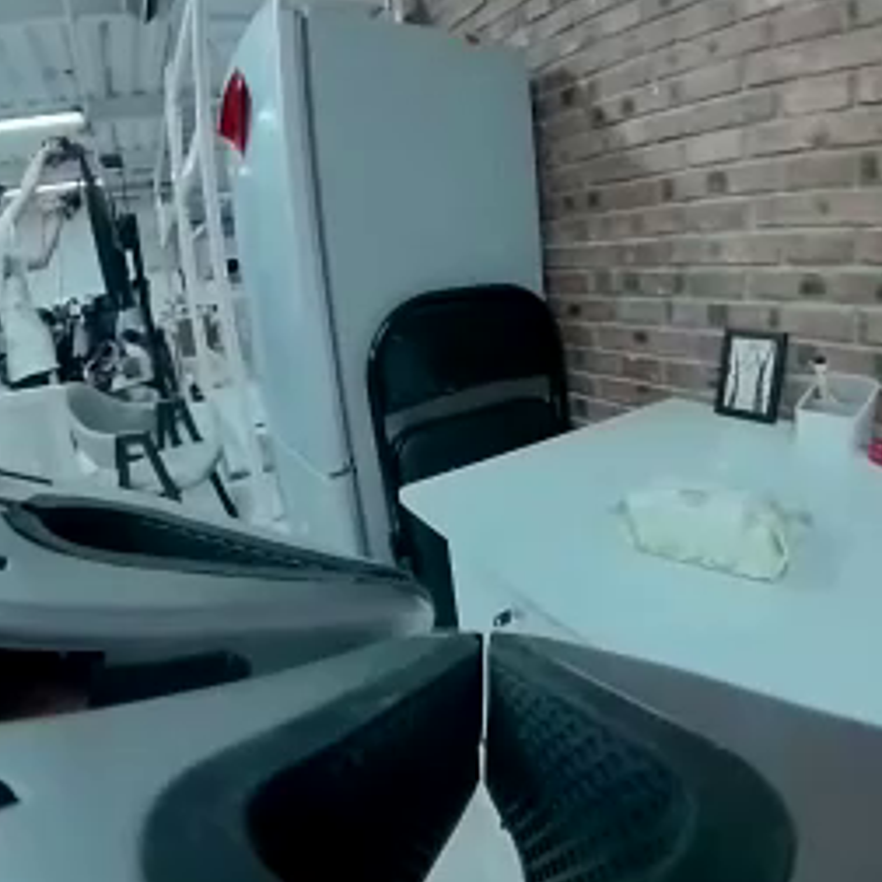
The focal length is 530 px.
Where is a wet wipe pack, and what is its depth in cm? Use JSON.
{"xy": [715, 526], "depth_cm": 44.2}
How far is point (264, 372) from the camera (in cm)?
118.1
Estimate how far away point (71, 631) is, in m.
0.061
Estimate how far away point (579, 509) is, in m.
0.609
